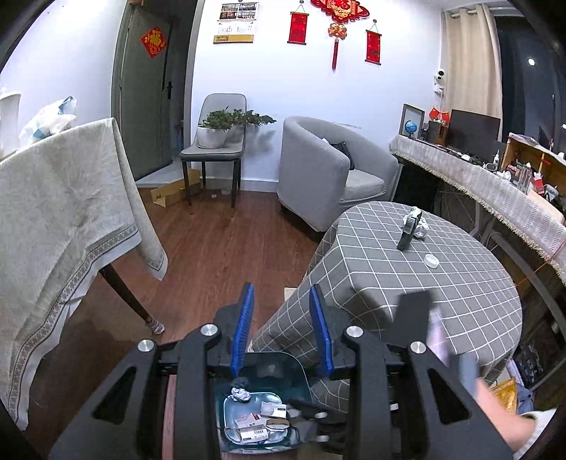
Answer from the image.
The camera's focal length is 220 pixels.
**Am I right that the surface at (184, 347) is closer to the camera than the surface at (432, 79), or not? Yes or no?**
yes

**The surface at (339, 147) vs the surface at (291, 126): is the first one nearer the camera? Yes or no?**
no

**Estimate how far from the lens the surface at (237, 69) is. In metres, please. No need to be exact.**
about 1.3 m

